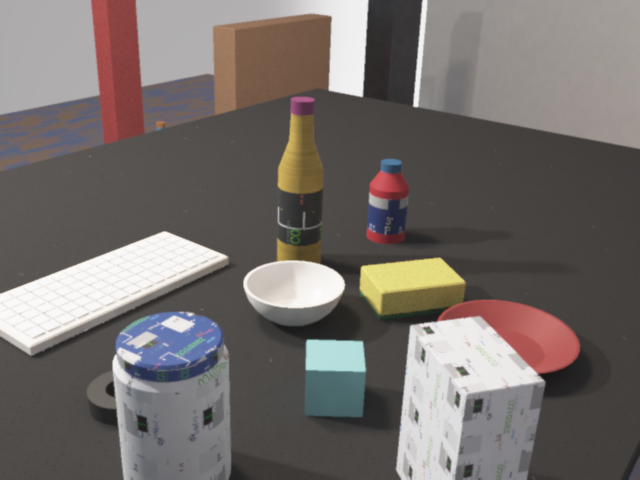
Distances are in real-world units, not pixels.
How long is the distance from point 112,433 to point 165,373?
7.05 inches

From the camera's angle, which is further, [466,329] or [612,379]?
[612,379]

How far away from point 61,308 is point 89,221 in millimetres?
305

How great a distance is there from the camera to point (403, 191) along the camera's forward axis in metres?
1.052

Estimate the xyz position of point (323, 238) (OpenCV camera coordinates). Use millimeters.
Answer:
(5, -2, 1089)

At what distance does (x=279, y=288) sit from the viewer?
906mm

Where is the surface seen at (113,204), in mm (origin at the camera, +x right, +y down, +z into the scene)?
(-340, -59, 1187)

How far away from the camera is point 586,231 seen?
1150 millimetres

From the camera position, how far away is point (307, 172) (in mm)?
926

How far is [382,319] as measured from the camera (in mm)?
869

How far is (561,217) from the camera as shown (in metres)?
1.202

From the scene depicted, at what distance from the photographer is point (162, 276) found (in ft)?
3.033

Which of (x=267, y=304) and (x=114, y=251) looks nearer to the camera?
(x=267, y=304)

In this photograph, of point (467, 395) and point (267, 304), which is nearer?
point (467, 395)

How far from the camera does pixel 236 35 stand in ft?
9.782

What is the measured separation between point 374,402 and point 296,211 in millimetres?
311

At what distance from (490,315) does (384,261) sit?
0.666ft

